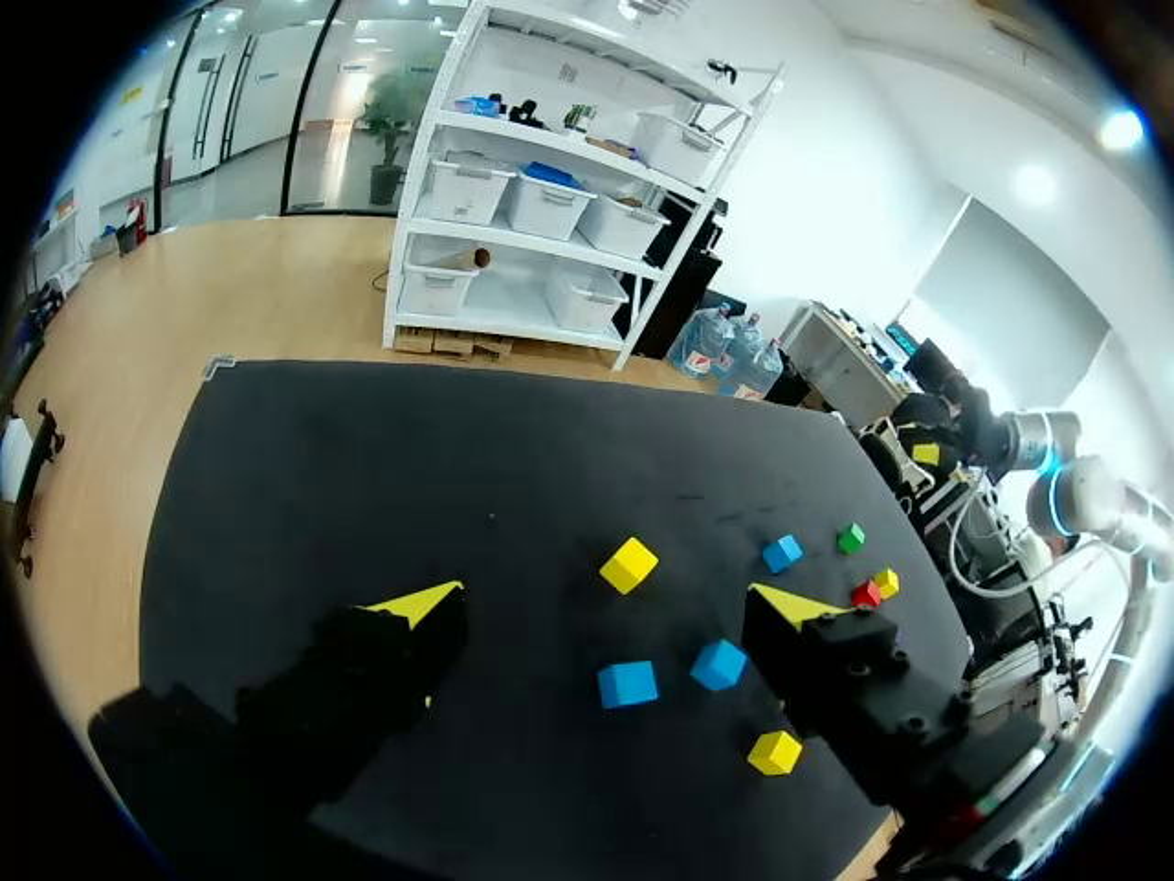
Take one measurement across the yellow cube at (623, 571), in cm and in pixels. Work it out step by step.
Actual size ~ 4.1 cm
Edges: (611, 584), (646, 549)
Size in the image = sqrt((646 - 611)**2 + (584 - 549)**2) = 49 px
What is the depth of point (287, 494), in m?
0.228
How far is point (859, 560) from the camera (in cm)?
48.3
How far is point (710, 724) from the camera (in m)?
0.248
